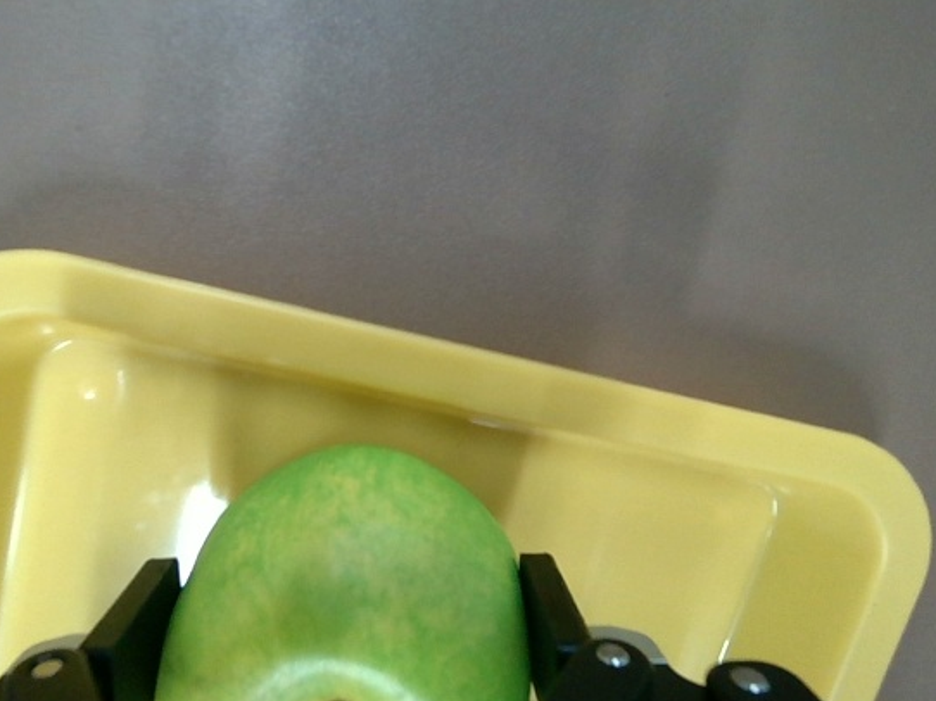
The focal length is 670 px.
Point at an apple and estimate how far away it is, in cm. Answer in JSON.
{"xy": [347, 608], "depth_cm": 11.9}
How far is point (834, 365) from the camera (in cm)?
19.2
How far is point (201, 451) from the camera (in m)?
0.174
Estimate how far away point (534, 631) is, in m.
0.130
